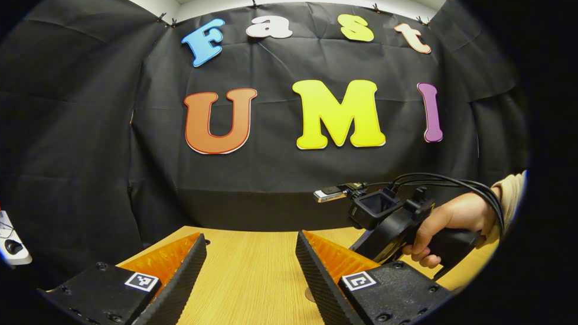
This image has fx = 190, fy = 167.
<question>Is the surface at (152, 87) located more distant from the camera compared to the surface at (244, 298)?</question>
<answer>Yes</answer>
<question>Need depth of the surface at (301, 97) from the camera. Report lengths in m.</question>
<answer>0.669 m</answer>
<question>Please tell me the depth of the surface at (208, 65) as seen from the camera. Report lengths in m.</question>
<answer>0.648 m</answer>
<question>camera to the surface at (98, 195) distance pls
Report lengths in m.</question>
<answer>0.371 m</answer>
<question>Distance of the surface at (255, 226) from the lens? Report lengths in m.</question>
<answer>0.633 m</answer>
